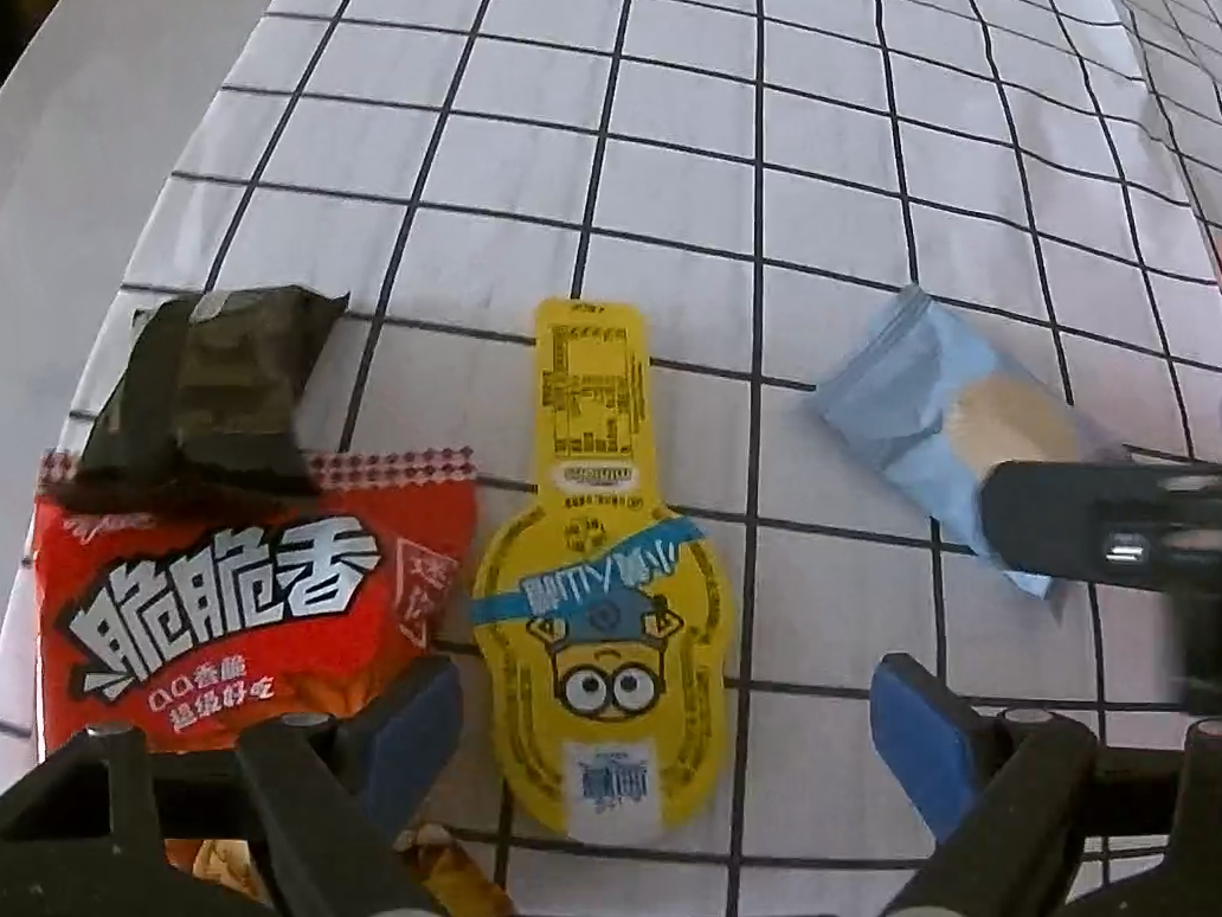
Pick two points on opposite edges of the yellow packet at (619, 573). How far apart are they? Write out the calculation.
True size: about 5.0 cm
Edges: (480, 565), (723, 579)
Size in pixels = sqrt((723 - 480)^2 + (579 - 565)^2) = 243 px
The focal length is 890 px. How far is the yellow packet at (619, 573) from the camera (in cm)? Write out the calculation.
Distance from the camera = focal length * true size / size in pixels = 890 * 5.0 / 243 = 18.3 cm
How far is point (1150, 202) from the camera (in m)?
0.29
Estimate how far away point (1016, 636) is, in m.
0.20
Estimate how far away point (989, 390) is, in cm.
21.9
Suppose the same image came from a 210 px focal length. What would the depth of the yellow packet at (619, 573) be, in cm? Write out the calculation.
Distance from the camera = focal length * true size / size in pixels = 210 * 5.0 / 243 = 4.3 cm
